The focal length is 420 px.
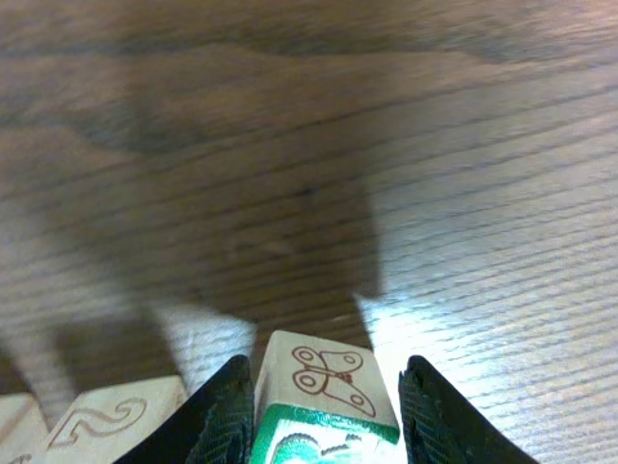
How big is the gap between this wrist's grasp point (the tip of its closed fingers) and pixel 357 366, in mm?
13

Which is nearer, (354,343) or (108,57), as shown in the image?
(108,57)

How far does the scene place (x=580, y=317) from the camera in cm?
11.6

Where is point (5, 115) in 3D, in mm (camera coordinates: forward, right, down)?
(96, -68, -26)

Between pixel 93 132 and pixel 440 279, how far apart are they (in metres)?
0.093

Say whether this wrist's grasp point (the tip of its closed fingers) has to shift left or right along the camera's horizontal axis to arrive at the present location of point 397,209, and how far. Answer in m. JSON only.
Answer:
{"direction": "right", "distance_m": 0.020}

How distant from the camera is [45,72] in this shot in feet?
0.307

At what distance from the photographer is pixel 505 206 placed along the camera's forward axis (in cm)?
10.6

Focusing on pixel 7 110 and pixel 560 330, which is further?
pixel 560 330

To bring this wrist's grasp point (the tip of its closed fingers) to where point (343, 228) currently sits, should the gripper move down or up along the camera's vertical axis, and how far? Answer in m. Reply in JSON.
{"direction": "up", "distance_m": 0.035}

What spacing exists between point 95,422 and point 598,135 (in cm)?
14.3

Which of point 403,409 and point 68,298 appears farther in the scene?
point 68,298

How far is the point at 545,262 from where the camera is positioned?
0.111 metres

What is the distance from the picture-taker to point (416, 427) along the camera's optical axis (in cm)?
7.2

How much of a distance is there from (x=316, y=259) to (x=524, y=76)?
0.067 meters

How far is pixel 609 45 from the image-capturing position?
0.097 metres

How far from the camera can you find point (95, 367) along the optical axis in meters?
0.114

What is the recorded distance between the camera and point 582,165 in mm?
104

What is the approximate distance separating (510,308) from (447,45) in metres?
0.072

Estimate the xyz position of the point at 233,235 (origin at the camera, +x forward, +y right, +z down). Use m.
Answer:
(0.106, -0.019, 0.001)

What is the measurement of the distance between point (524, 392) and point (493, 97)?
0.086 m

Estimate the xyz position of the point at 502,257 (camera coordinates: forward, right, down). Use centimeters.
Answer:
(11.0, 5.2, 0.7)

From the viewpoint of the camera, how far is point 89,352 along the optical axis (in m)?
0.113

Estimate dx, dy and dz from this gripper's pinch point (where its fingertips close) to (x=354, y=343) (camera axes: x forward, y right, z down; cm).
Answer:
(2.0, 1.0, -0.3)

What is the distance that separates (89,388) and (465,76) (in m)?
0.127
